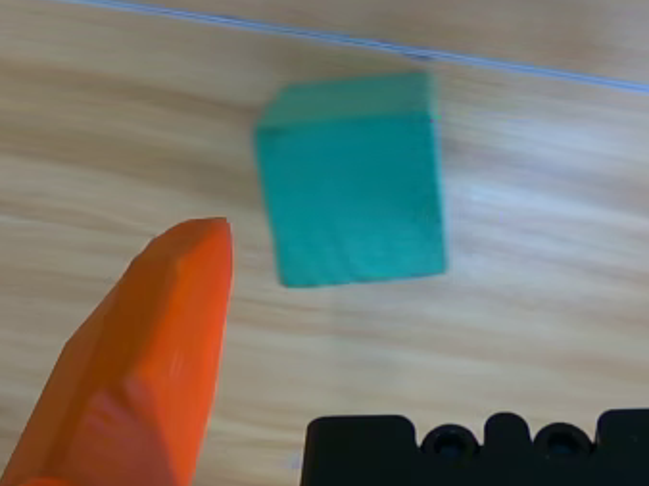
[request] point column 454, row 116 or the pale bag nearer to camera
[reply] not visible
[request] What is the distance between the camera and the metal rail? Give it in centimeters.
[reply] metal rail not found
